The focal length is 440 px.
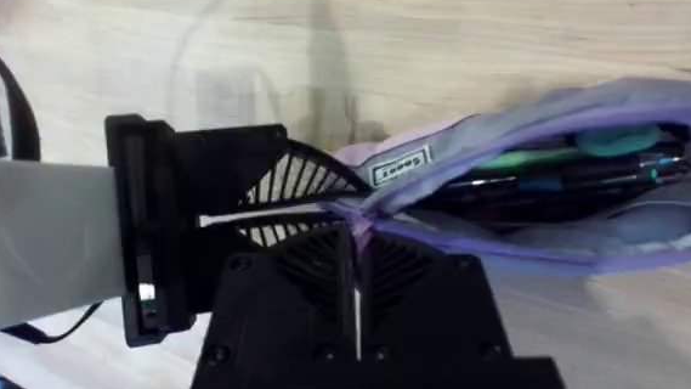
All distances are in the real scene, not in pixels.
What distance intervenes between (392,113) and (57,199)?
22.8cm

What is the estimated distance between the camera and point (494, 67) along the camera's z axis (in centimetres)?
30.0

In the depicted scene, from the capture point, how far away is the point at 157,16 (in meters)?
0.413

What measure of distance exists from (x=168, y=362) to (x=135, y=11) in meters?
0.343

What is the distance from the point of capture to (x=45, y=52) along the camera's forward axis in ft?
1.570

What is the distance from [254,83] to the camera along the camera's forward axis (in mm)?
378

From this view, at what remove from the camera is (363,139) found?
34.3cm

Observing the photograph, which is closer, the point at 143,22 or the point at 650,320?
the point at 650,320

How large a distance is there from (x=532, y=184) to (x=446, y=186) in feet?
0.166

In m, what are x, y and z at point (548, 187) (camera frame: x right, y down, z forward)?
(0.120, -0.004, 0.262)

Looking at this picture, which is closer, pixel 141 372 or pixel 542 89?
pixel 542 89

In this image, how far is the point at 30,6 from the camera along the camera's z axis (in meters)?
0.481

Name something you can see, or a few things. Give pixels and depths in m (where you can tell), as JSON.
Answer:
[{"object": "pens", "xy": [564, 167], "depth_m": 0.258}, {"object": "small sewn label", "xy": [398, 168]}]

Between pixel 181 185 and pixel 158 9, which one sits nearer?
pixel 181 185

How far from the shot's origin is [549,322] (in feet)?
0.987

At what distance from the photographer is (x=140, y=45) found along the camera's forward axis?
42.4 centimetres

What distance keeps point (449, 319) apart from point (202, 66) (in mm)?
351

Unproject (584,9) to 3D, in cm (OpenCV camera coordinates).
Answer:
(15.0, -11.6, 27.6)
